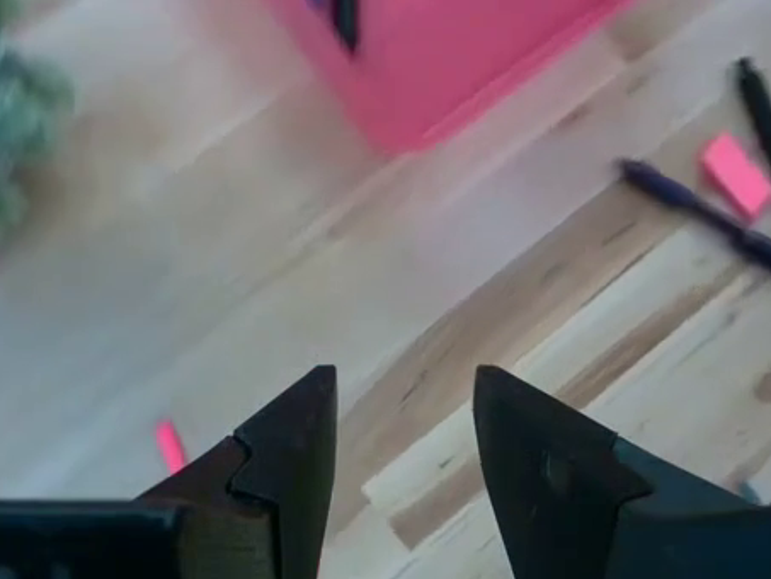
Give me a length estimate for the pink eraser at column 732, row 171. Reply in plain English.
close to 1.8 in

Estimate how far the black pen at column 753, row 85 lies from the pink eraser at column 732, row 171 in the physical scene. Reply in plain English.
About 2.0 in.

